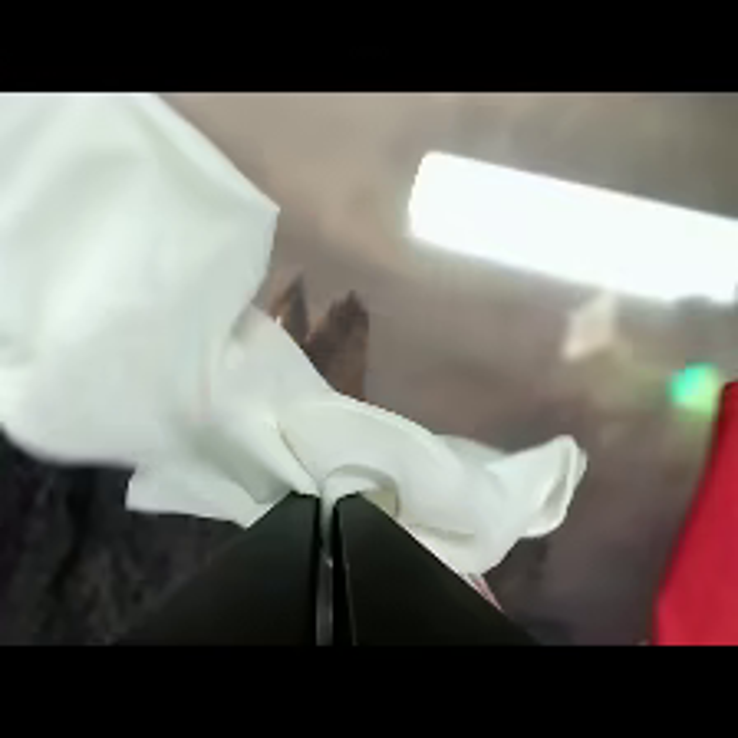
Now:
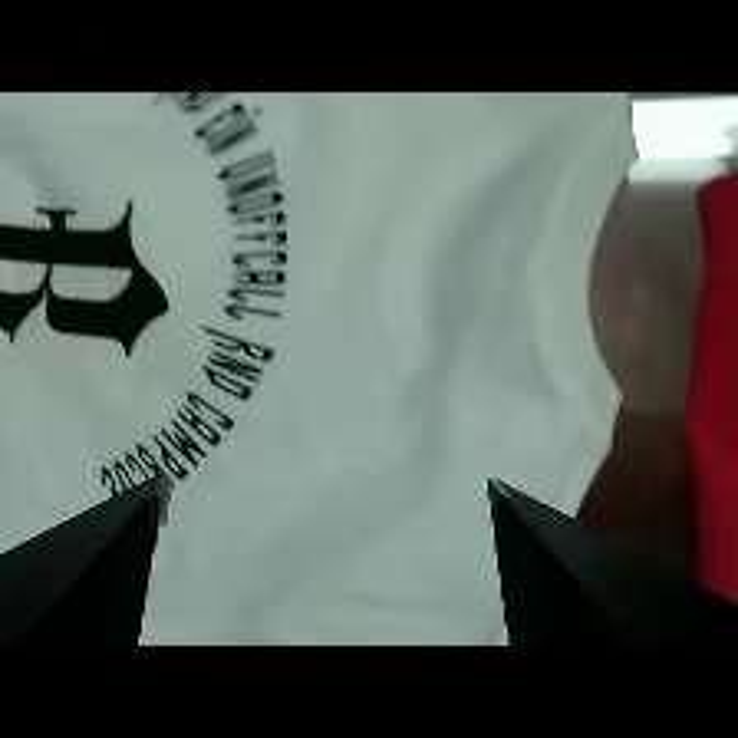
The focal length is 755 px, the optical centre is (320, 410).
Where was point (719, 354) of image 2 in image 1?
[716, 545]
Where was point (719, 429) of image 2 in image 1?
[704, 610]
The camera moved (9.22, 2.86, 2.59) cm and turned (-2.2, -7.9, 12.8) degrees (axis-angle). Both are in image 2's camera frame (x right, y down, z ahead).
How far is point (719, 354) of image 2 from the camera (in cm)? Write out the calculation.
In image 1: (716, 545)
Lens distortion: small
Corrected for the turn = (716, 545) rotated by (2.2, 7.9, -12.8) degrees = (877, 415)
Disparity in x = 877 − 719 = 158 px
Pixels from centre = 877 − 320 = 557 px
Depth = (focal length × move right − pixels from centre × move ahead) / disparity = (755 × 9.22 − 557 × 2.59) / 158 = (6961.1 − 1442.63) / 158 = 5518.47 / 158 = 34.9 cm
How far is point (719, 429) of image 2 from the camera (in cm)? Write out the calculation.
In image 1: (704, 610)
Lens distortion: small
Corrected for the turn = (704, 610) rotated by (2.2, 7.9, -12.8) degrees = (877, 487)
Disparity in x = 877 − 719 = 158 px
Pixels from centre = 877 − 320 = 557 px
Depth = (focal length × move right − pixels from centre × move ahead) / disparity = (755 × 9.22 − 557 × 2.59) / 158 = (6961.1 − 1442.63) / 158 = 5518.47 / 158 = 34.9 cm
